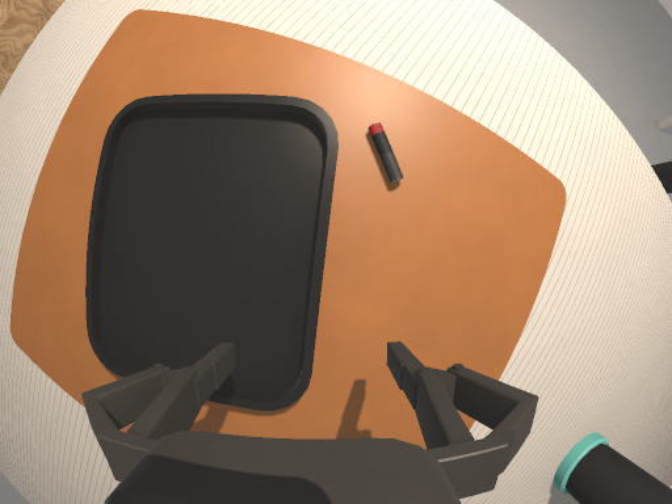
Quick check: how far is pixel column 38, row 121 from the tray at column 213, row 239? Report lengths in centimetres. 27.1 cm
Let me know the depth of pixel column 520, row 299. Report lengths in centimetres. 22.2 cm
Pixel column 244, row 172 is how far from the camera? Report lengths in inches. 8.1 in
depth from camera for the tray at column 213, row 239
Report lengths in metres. 0.205 m
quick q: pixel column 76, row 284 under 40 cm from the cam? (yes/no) yes
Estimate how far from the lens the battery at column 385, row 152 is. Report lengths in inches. 8.0 in
